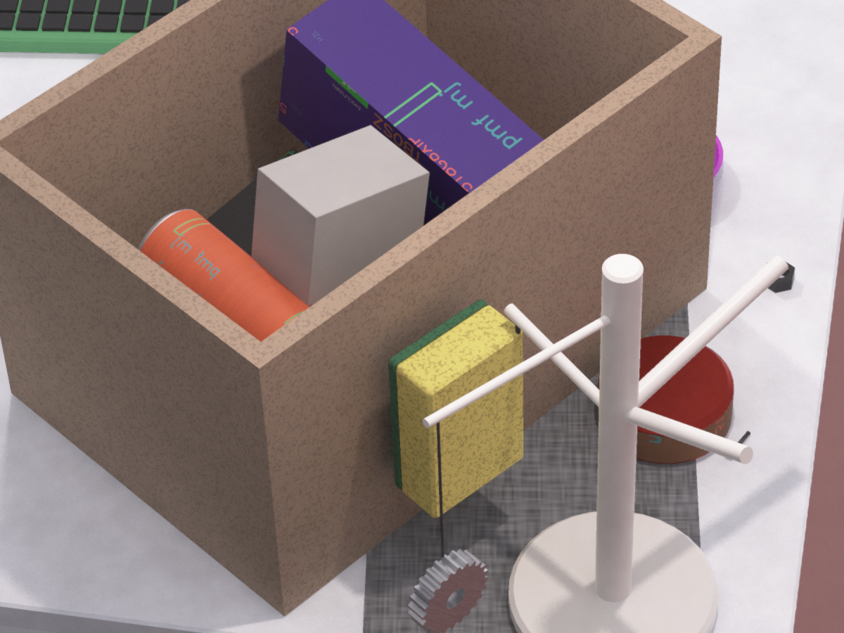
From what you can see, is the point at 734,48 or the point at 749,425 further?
the point at 734,48

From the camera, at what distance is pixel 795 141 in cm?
203.3

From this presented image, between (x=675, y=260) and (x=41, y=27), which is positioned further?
(x=41, y=27)

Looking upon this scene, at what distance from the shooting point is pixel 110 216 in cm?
184.5

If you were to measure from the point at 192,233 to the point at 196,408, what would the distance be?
0.120m

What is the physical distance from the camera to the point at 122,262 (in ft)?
5.439

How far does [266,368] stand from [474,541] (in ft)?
0.815

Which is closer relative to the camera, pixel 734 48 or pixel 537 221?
pixel 537 221

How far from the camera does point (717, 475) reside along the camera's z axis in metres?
1.826

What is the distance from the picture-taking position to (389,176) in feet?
5.650

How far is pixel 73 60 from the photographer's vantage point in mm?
2113

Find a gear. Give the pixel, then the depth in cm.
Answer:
(448,591), 159.2 cm

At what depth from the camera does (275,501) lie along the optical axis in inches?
66.22

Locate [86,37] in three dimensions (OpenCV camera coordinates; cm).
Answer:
(-24.2, -20.1, 210.9)

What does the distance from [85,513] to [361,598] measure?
186 millimetres

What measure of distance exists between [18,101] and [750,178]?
521 mm

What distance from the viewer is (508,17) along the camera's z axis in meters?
1.910

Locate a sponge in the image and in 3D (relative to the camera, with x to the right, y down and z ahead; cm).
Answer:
(468,431), at (2.7, 6.7, 169.9)

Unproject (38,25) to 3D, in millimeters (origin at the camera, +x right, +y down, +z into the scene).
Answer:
(-277, -210, 2116)
